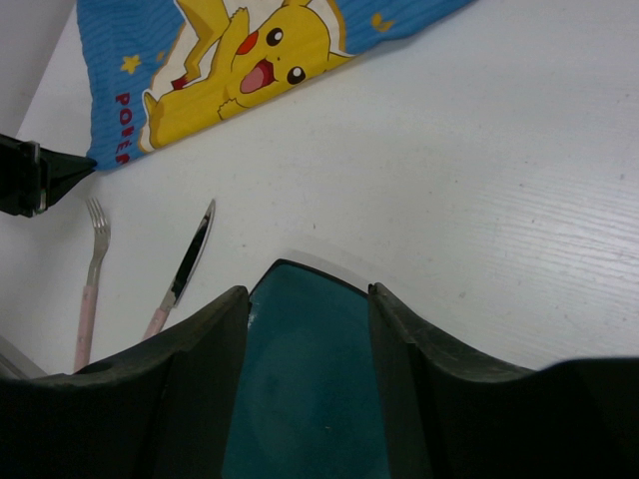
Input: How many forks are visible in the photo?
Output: There is one fork visible.
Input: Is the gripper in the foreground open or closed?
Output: The gripper is open.
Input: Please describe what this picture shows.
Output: The picture shows a pale tabletop with a fork, a knife, a dark teal flat item between two black gripper fingers, and a blue cloth printed with a yellow cartoon character, which a second black gripper appears to be touching at one corner.
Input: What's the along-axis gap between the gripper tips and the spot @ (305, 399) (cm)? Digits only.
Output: 1.8
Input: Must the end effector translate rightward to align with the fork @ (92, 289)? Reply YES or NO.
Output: NO
